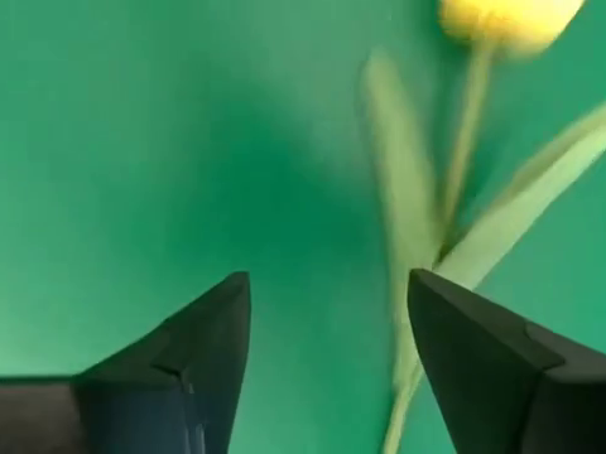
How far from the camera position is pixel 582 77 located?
13.0 cm

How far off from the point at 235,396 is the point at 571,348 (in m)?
0.066

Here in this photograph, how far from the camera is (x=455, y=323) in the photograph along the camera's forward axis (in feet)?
0.269

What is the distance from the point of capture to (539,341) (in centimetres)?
6.9

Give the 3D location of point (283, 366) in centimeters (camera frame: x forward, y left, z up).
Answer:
(14.2, 0.7, -4.8)

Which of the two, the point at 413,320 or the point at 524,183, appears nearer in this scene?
the point at 413,320

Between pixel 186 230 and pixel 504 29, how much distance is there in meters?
0.111

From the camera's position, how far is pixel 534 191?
5.28 inches

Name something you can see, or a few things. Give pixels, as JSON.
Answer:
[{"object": "loose yellow tulip", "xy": [508, 19]}]

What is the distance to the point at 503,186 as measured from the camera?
0.135 m

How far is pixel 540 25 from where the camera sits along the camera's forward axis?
0.378 feet

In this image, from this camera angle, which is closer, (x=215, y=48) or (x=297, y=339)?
(x=215, y=48)

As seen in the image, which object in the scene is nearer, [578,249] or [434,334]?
[434,334]

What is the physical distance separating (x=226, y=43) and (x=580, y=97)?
0.366 ft

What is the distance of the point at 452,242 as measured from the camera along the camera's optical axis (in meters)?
0.135

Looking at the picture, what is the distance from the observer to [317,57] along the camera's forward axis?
0.395 ft

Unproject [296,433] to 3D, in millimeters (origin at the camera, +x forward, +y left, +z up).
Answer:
(148, 3, -75)

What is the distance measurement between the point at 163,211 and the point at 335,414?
9.3 cm
